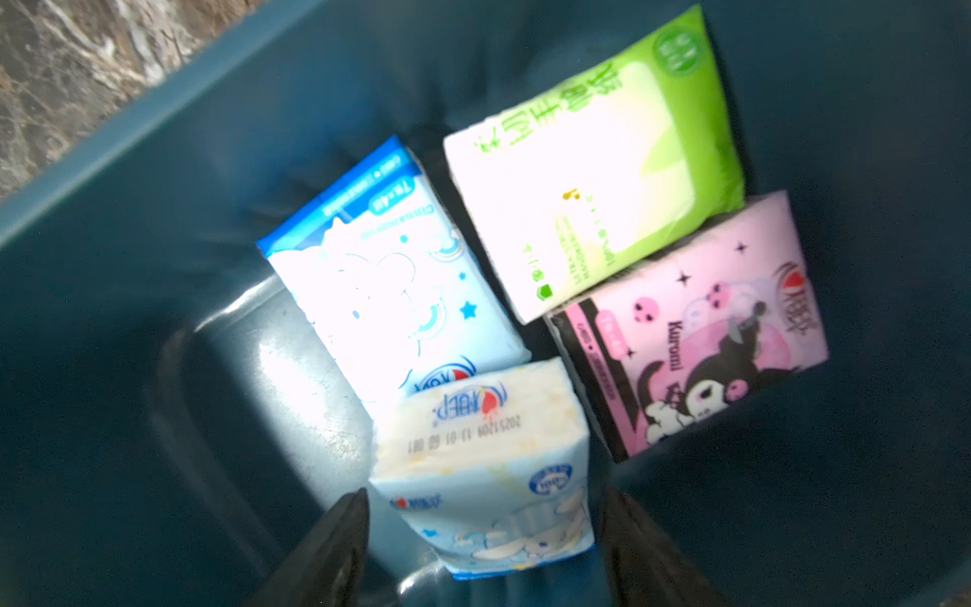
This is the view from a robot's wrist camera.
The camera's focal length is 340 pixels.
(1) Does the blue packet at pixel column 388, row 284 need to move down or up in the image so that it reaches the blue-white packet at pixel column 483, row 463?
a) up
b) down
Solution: b
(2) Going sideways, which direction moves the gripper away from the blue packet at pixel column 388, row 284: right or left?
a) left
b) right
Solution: b
